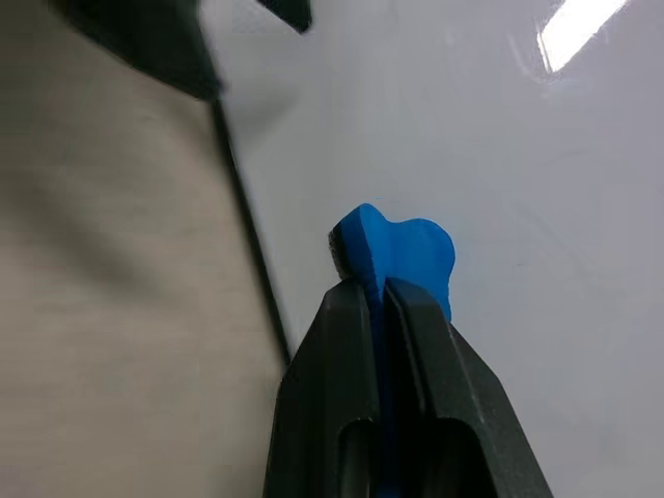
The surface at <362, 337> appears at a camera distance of 7.0 cm.
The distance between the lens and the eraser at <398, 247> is 11.2 cm.
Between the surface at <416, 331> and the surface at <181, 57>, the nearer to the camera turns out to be the surface at <416, 331>.
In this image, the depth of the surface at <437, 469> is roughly 6.1 cm.
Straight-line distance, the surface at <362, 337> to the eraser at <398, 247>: 4.7 cm.
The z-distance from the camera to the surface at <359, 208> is 10.9 cm.
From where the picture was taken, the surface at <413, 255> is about 11.3 cm away.
